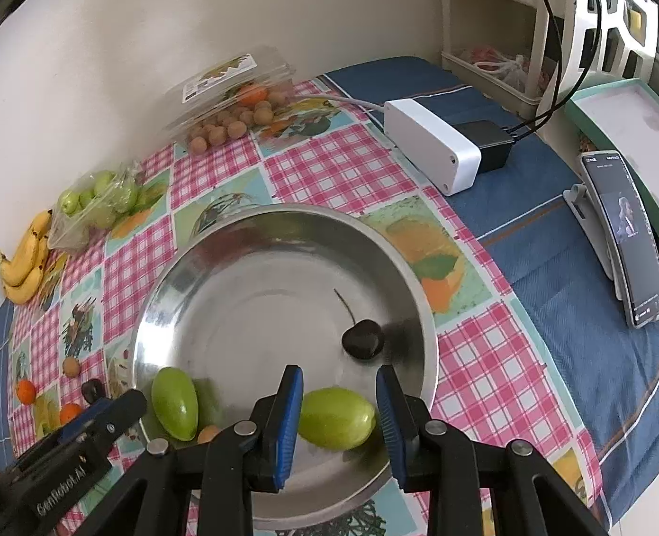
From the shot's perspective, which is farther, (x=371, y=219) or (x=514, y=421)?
(x=371, y=219)

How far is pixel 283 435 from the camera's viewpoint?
0.234 ft

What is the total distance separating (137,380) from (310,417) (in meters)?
0.146

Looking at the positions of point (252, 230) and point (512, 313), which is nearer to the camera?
point (512, 313)

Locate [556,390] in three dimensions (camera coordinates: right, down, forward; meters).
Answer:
(0.160, 0.081, 0.144)

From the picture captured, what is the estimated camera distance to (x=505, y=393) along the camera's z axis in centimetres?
15.4

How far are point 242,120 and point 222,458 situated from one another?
14.96 inches

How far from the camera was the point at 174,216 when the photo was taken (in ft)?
0.973

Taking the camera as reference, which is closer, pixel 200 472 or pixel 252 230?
pixel 200 472

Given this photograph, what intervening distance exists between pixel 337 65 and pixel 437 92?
183 millimetres

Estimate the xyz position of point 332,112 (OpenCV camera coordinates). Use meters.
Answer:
(0.003, -0.199, 0.332)

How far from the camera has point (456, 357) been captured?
0.174m

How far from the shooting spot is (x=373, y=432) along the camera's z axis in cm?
15.7

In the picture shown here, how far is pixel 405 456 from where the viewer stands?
0.063m

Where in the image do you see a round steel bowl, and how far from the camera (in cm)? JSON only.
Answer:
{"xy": [224, 267], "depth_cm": 23.8}

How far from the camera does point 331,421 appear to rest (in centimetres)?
14.2

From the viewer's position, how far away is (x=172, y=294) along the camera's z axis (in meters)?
0.221

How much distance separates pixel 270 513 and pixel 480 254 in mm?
236

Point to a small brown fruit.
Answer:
(209,433)

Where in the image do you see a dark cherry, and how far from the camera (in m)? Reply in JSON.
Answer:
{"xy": [363, 338], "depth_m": 0.175}
